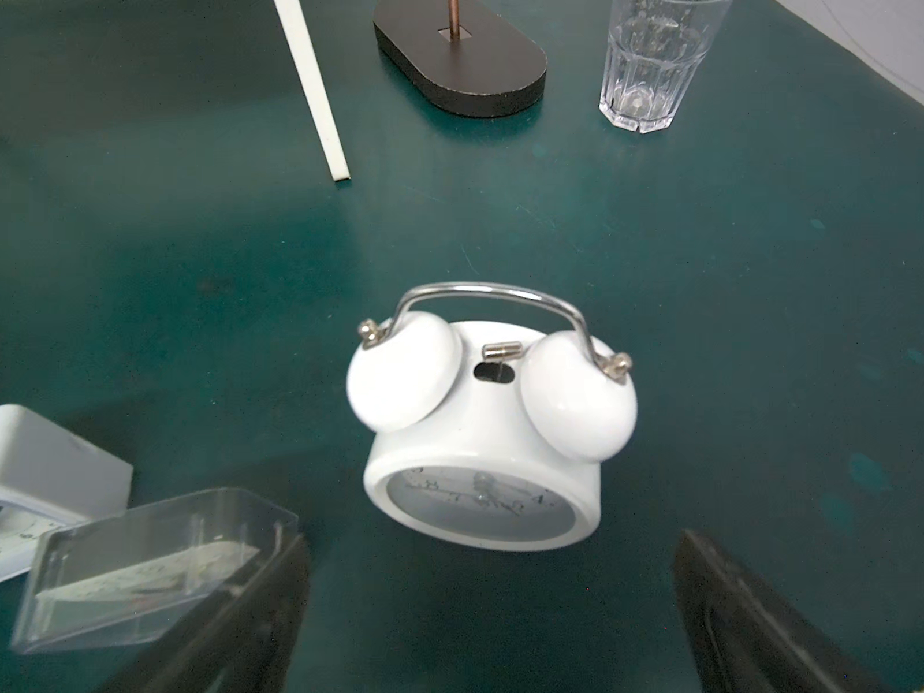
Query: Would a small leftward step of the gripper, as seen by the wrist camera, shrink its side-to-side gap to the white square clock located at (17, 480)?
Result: yes
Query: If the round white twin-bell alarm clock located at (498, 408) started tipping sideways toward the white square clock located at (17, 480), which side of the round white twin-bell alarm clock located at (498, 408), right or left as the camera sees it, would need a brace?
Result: left
